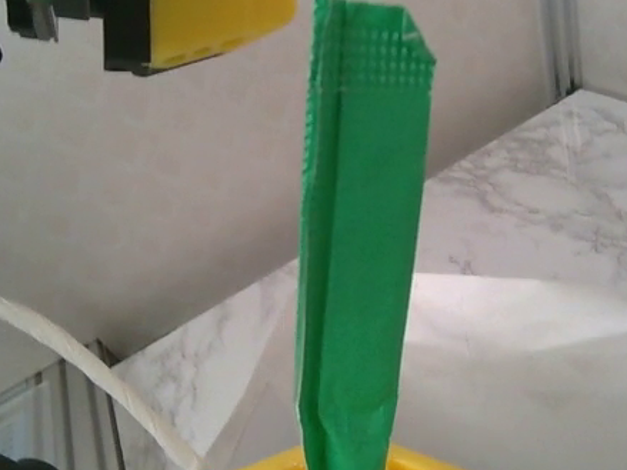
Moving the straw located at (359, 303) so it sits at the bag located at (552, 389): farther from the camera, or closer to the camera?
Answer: farther
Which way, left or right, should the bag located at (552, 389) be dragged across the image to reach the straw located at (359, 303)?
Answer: left
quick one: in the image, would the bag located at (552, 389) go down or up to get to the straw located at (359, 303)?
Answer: up
